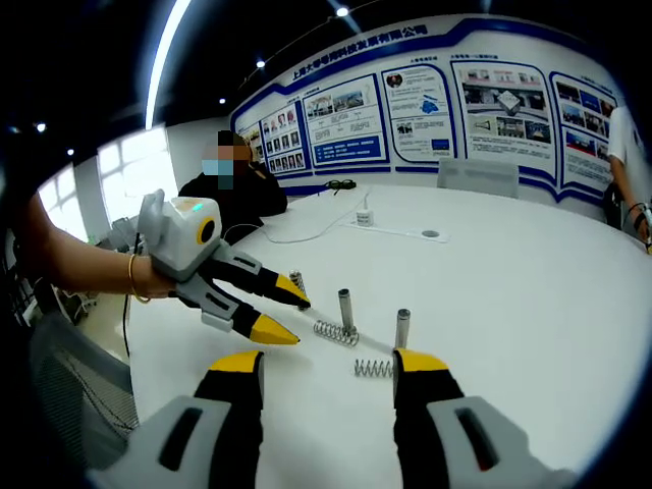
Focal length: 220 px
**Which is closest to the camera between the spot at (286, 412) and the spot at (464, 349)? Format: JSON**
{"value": "spot at (286, 412)"}

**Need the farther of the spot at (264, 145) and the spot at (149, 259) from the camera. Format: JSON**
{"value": "spot at (264, 145)"}

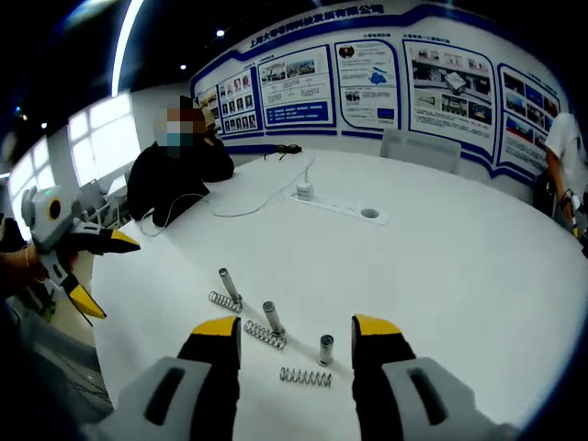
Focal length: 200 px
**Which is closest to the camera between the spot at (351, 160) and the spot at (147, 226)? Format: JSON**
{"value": "spot at (147, 226)"}

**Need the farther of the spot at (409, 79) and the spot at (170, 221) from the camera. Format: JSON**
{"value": "spot at (409, 79)"}

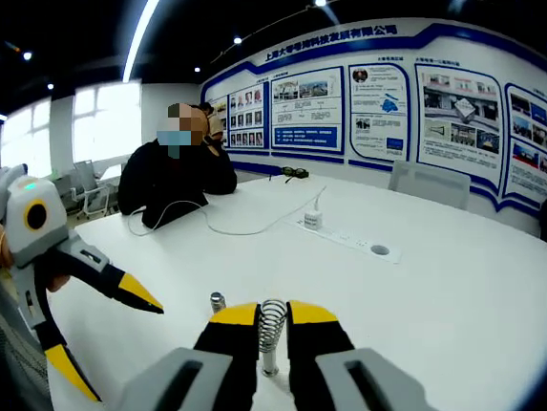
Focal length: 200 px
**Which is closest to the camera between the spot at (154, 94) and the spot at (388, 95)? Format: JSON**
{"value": "spot at (388, 95)"}

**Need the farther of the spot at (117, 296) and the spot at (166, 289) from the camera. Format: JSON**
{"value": "spot at (166, 289)"}

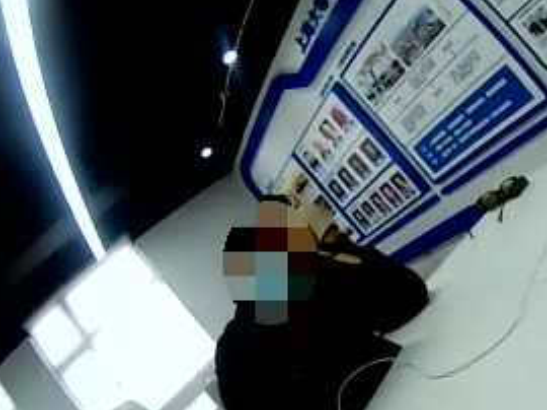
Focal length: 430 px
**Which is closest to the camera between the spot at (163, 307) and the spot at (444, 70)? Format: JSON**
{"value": "spot at (444, 70)"}

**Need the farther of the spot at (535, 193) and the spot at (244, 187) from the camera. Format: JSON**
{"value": "spot at (244, 187)"}

